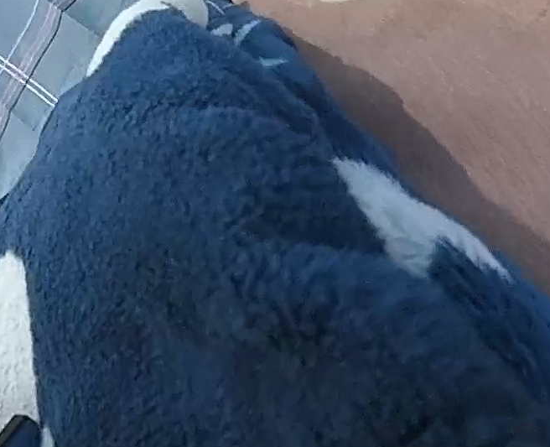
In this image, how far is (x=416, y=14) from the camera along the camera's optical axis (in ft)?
0.498

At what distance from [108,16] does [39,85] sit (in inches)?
7.60

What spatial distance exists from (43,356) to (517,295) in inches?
3.82

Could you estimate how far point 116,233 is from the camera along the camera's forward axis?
4.02 inches

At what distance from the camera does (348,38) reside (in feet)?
0.576

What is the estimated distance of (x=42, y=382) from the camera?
99 mm

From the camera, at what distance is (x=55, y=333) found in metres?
0.102

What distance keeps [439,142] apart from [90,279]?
9.3 cm

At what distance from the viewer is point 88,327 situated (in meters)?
0.098

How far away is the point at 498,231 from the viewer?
11.0cm

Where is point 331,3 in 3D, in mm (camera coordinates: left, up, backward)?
(-23, 87, -191)

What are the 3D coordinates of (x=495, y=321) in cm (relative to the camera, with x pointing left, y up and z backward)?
(-3.8, -1.6, -8.3)

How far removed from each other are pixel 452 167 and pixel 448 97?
0.022 meters

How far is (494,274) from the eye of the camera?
8.7 centimetres

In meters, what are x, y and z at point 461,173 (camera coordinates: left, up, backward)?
(-0.046, 0.013, -0.123)

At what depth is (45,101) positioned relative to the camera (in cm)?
90.4
